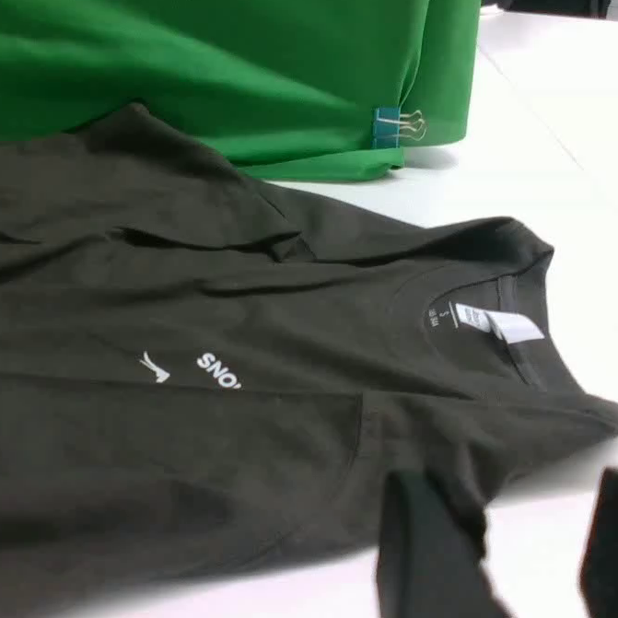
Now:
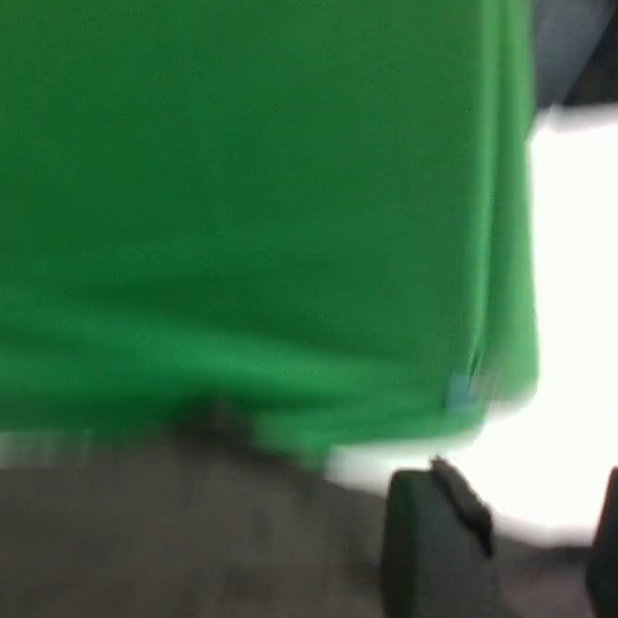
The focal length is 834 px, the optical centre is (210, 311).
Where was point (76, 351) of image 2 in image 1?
out of view
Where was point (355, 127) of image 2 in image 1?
out of view
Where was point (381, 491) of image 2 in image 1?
[297, 199]
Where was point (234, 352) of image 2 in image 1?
[166, 48]
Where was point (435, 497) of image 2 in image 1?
on the gripper
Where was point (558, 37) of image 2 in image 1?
out of view
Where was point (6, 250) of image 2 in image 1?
out of view
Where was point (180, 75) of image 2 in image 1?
out of view
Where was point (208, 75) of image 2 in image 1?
out of view
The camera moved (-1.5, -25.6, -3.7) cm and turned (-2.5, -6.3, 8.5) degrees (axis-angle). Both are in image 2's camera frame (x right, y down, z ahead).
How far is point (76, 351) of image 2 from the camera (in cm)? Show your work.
Match in image 1: out of view, so can't triangulate
Estimated depth ≈ 67.0 cm
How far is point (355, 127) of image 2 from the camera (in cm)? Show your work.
Match in image 1: out of view, so can't triangulate
Estimated depth ≈ 55.1 cm
